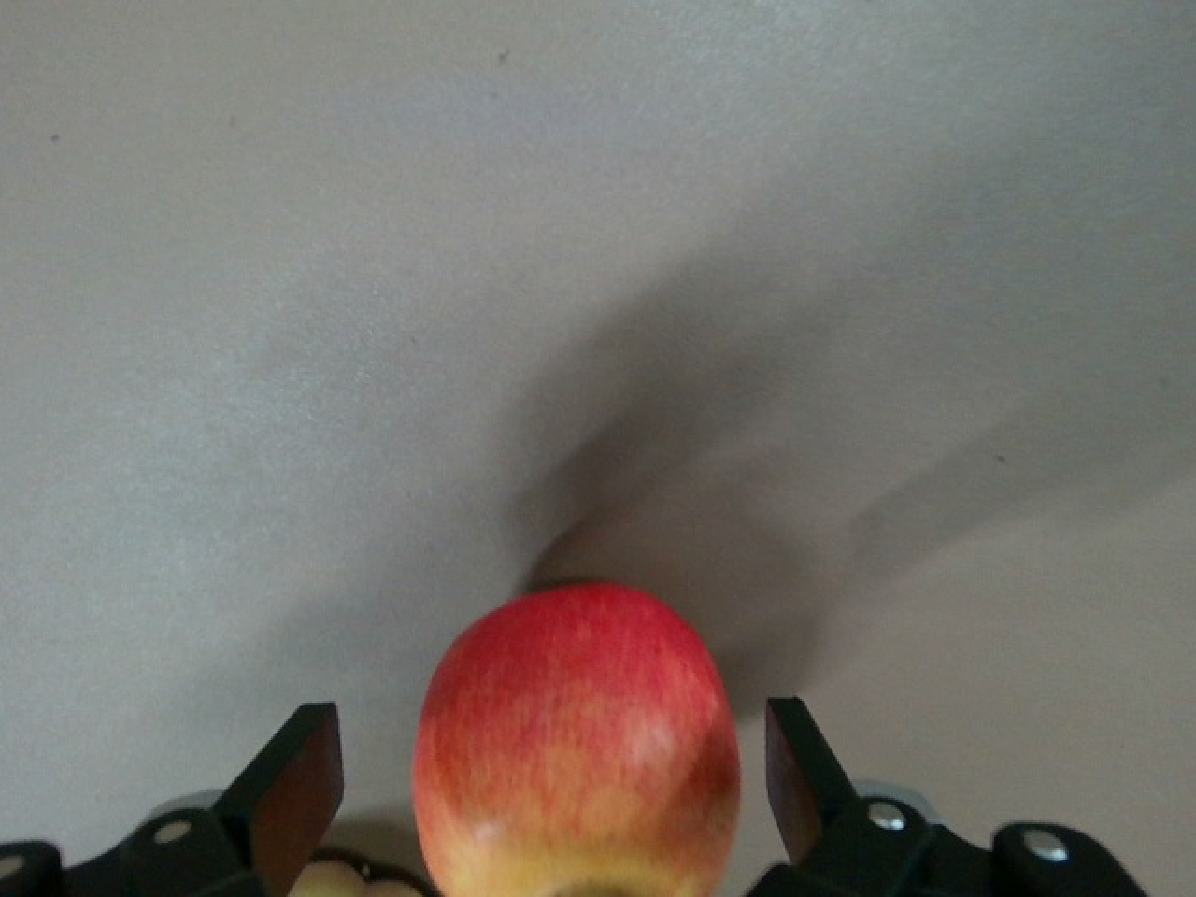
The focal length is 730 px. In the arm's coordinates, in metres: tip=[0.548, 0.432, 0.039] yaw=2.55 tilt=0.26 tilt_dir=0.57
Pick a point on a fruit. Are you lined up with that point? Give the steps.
Fruit: pixel (574, 770)
Going straight down, the gripper lands at: (555, 714)
Gap right in the picture ≈ 0.007 m
Gap up in the picture ≈ 0.009 m (as if seen from straight overhead; perspective puts the point's pixel below the landing spot)
Picture right, in the arm's axes = (cos(yaw), sin(yaw)) = (cos(2.55), sin(2.55)) = (-0.830, 0.558)
Picture up, in the arm's axes = (-sin(yaw), cos(yaw)) = (-0.558, -0.830)
Move = gap right * picture right + gap up * picture up = 0.007 * (-0.830, 0.558) + 0.009 * (-0.558, -0.830) = (-0.011, -0.004) m
Target = tip + move = (0.548, 0.432) + (-0.011, -0.004) = (0.537, 0.428) m
Length of the move = sqrt((-0.011)^2 + (-0.004)^2) = 0.012 m
Lined up (within 0.02 m)? 0.012 < 0.02, so yes
